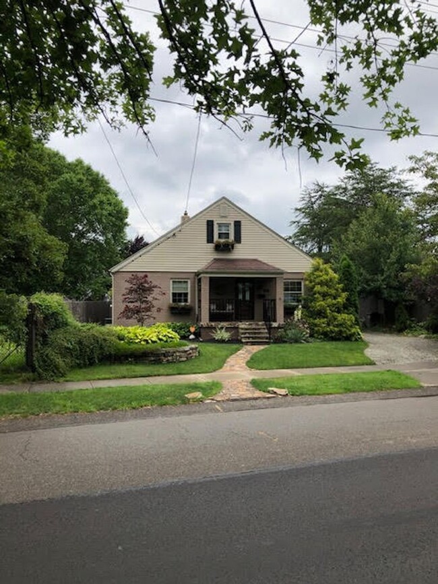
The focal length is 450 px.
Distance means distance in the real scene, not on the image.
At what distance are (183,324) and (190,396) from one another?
1190cm

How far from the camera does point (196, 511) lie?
3758 millimetres

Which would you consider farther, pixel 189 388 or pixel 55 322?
pixel 55 322

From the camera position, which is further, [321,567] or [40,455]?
[40,455]

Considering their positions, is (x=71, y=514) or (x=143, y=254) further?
(x=143, y=254)

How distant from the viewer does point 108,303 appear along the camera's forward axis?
29453mm

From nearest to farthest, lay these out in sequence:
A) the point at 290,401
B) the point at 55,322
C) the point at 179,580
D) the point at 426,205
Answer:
1. the point at 179,580
2. the point at 290,401
3. the point at 55,322
4. the point at 426,205

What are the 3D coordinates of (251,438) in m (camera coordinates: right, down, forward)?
(0.42, 1.93, 5.95)

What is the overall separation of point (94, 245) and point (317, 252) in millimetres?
21550

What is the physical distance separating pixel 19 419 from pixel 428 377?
935 centimetres

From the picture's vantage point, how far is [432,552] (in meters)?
3.10

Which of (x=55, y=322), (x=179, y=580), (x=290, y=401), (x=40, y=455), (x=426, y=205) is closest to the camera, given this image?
(x=179, y=580)

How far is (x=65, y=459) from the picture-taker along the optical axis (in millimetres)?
5094

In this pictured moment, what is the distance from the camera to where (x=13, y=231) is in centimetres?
953

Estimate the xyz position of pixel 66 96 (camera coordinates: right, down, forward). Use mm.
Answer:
(-1515, -1940, 4477)

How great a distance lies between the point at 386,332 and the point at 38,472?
22.2 meters

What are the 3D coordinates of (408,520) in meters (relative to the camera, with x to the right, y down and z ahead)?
(1.49, 1.80, 3.56)

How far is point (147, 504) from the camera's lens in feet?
12.8

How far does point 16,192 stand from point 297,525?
10.7 meters

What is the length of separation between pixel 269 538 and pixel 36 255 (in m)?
8.82

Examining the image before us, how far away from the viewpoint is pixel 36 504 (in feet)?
12.8

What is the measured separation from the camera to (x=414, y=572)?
2.88m

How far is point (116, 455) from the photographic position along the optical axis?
17.2 feet
